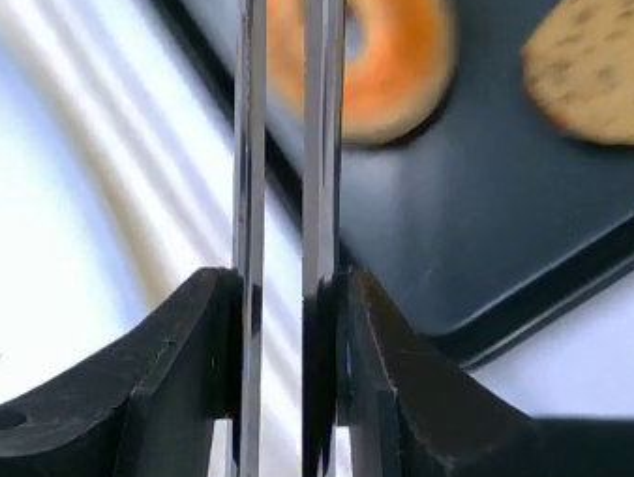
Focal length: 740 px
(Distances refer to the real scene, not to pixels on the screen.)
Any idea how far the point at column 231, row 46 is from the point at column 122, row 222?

Estimated: 9.6 centimetres.

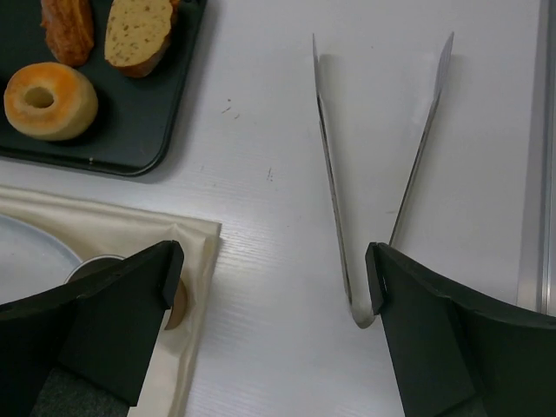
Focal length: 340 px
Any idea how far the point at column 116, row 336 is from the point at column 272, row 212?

Estimated: 23.3 centimetres.

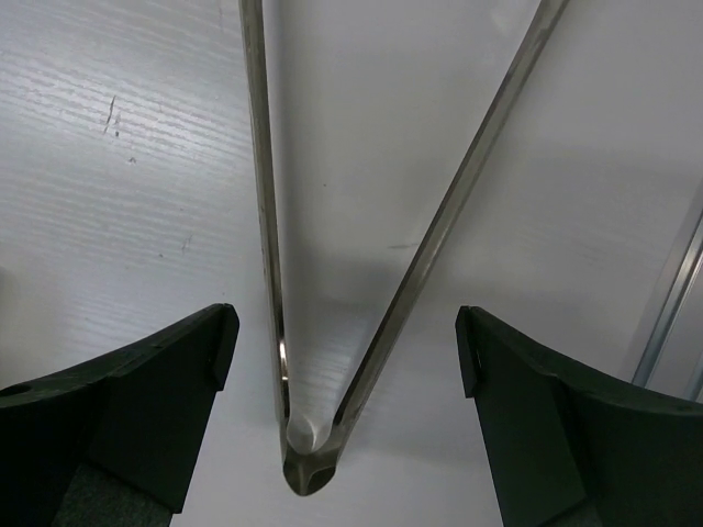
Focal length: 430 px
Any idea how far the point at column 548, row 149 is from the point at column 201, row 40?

Estimated: 13.7 centimetres.

